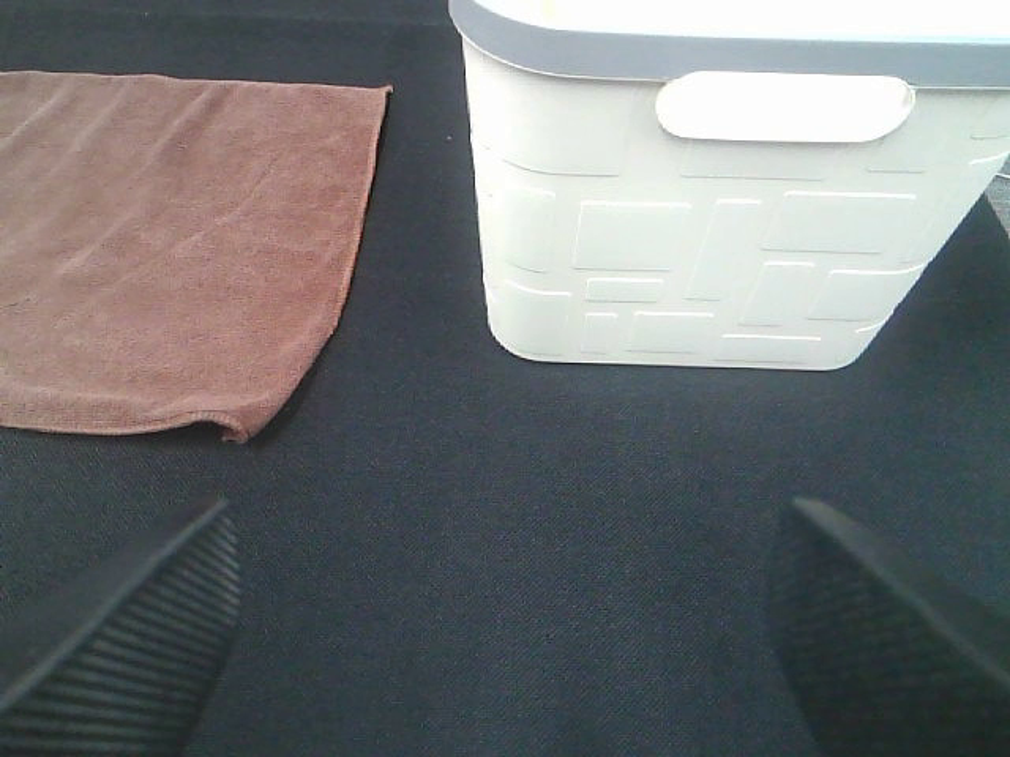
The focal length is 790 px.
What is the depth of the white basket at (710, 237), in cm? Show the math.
True size ~ 20.4 cm
Edges: (475, 185), (987, 185)
Size in the image = 987 - 475 = 512 px
Distance = focal length * true size / size in the image = 790 * 20.4 / 512 = 31.5 cm
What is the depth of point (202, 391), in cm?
40.2
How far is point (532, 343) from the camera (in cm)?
40.5
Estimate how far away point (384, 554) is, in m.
0.351
